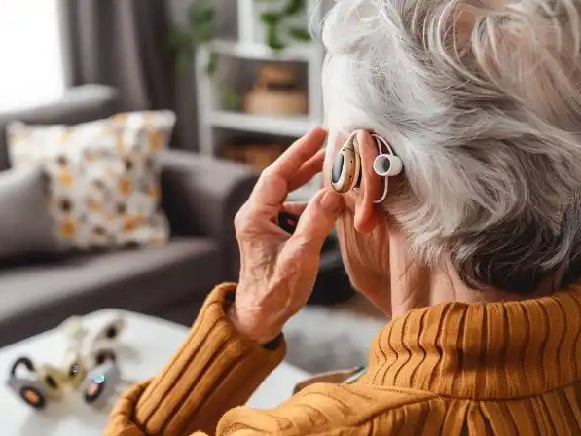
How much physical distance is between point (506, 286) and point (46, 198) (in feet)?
6.20

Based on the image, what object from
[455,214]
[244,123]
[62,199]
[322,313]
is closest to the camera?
[455,214]

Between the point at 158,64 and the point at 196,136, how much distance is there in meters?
0.43

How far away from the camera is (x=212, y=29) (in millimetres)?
3527

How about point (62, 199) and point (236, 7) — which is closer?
point (62, 199)

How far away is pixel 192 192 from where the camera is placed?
260cm

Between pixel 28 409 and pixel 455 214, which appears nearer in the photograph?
pixel 455 214

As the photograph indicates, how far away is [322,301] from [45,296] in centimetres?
123

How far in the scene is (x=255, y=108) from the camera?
3484 millimetres

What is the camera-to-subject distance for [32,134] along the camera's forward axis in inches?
98.5

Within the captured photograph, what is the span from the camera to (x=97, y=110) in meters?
2.81

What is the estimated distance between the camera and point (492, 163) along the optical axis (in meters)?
0.67

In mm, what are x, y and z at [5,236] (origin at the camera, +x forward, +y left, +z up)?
(2226, 838, -56)

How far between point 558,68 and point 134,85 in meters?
3.02

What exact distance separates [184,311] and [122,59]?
153 centimetres

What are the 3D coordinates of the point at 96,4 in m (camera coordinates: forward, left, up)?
(3.33, 0.85, 0.94)

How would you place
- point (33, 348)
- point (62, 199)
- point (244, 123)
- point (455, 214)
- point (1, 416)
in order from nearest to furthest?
point (455, 214) → point (1, 416) → point (33, 348) → point (62, 199) → point (244, 123)

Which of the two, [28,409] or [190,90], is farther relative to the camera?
[190,90]

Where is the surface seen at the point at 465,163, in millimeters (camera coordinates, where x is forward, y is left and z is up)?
(677, -155, 49)

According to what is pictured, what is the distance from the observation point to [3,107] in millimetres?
3108

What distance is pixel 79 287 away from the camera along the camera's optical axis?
6.99 ft

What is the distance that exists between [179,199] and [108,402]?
1.38 meters

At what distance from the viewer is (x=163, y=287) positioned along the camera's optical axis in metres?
2.34
